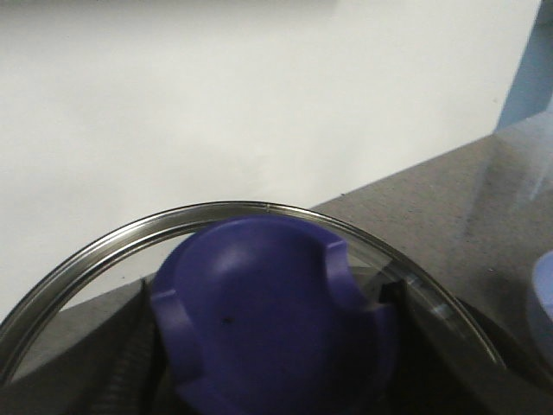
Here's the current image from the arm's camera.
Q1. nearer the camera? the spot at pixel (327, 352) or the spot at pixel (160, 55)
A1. The closer one is the spot at pixel (327, 352).

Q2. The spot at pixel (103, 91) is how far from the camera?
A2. Approximately 32 centimeters.

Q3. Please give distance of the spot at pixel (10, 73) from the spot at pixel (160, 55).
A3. approx 10 centimeters

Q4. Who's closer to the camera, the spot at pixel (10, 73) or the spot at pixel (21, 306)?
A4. Going with the spot at pixel (21, 306).

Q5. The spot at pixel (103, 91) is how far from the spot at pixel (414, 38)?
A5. Close to 36 centimeters.

